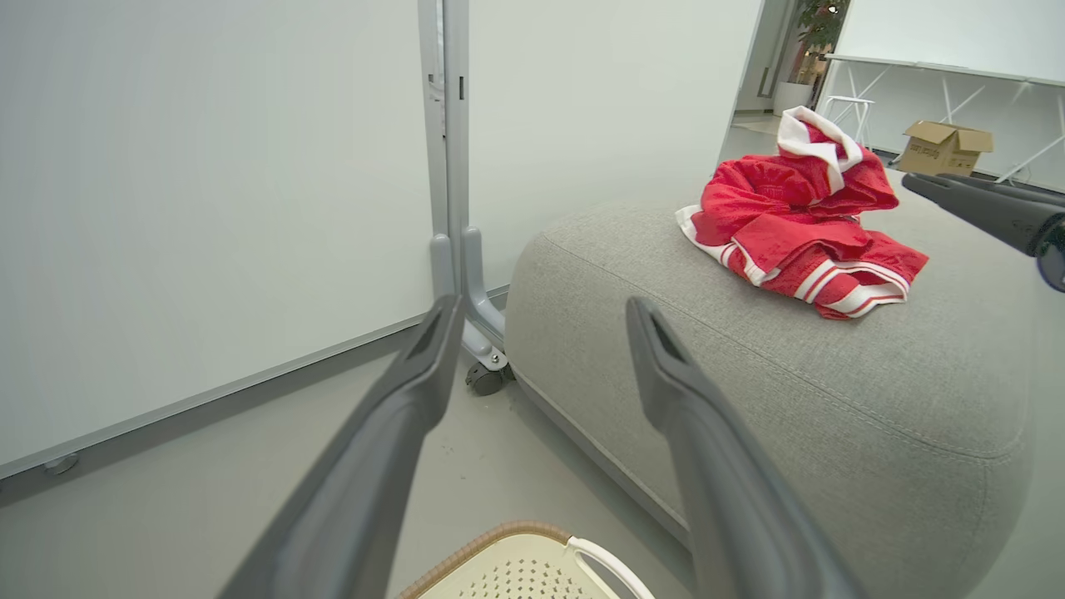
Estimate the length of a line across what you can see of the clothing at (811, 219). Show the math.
Physical size ≈ 22.2 cm
Endpoints: (731, 160), (909, 292)
Size in pixels = √((909 - 731)² + (292 - 160)²) = 222 px
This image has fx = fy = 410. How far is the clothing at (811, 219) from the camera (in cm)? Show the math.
Distance from the camera = focal length × physical size / size in pixels = 410 × 22.2 / 222 = 41.0 cm
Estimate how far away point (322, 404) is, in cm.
68.2
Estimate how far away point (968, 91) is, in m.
2.523
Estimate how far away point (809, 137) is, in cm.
41.3
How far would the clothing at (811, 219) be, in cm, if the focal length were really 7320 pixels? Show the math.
Distance from the camera = focal length × physical size / size in pixels = 7320 × 22.2 / 222 = 732.0 cm
